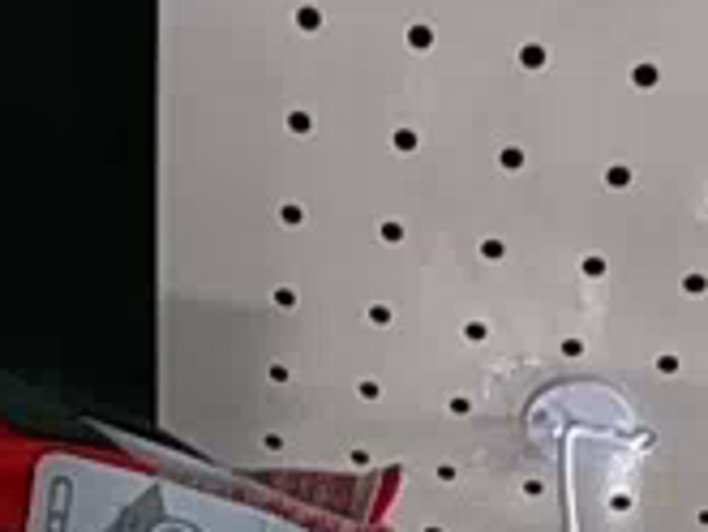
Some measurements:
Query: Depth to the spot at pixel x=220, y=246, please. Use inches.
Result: That's 10.9 inches.
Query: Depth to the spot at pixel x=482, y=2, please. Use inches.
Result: That's 8.9 inches.
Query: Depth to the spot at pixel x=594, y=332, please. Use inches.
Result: That's 10.7 inches.
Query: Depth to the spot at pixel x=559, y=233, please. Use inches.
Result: That's 10.1 inches.
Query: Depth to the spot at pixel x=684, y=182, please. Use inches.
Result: That's 9.5 inches.
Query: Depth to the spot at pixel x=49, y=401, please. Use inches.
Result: That's 8.6 inches.
